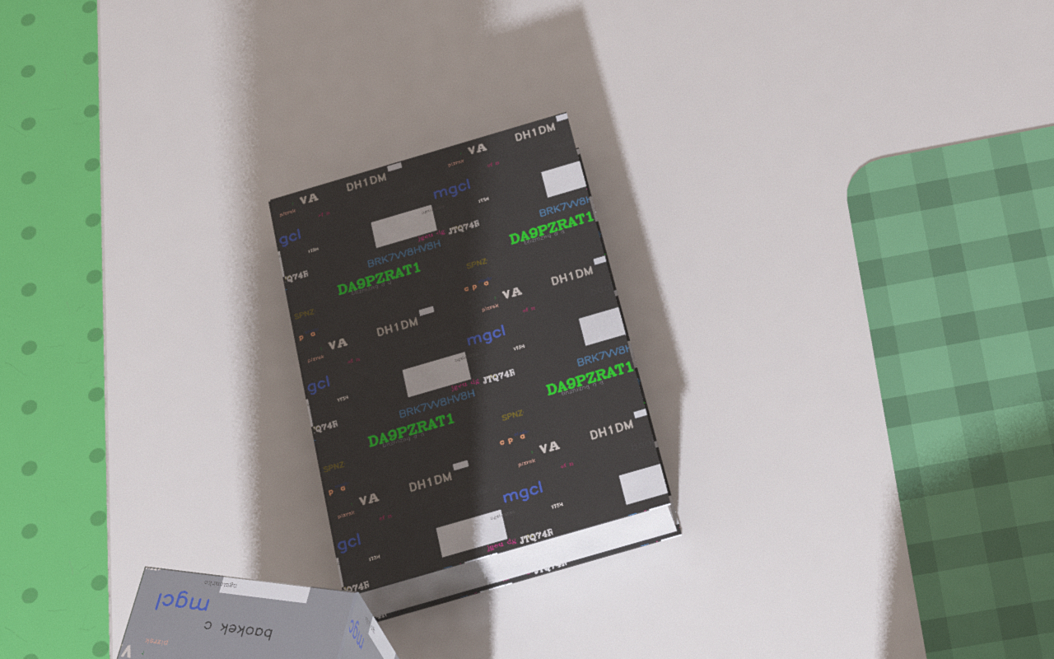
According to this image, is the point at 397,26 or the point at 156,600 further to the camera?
the point at 397,26

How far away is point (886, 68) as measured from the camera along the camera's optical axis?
3.828 feet

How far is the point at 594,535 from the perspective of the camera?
3.509 feet

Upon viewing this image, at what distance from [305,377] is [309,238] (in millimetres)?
65

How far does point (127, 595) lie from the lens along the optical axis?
111.7 centimetres

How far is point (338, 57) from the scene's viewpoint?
1229 mm

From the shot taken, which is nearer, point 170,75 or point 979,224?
point 979,224

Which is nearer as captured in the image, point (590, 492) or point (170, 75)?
point (590, 492)

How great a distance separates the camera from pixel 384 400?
3.625 ft

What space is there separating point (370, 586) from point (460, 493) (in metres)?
0.05

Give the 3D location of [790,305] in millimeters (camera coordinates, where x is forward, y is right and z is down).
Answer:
(1120, 104, -10)

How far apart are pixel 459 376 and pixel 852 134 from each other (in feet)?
0.63

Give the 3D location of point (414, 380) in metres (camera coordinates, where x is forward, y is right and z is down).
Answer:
(1.107, -0.044, 0.020)

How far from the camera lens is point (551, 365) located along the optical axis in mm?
1097

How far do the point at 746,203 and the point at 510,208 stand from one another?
0.10 metres

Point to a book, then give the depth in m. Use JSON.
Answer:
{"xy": [468, 371], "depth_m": 1.103}

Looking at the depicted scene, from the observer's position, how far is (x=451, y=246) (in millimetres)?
1134

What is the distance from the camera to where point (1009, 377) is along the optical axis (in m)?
1.08
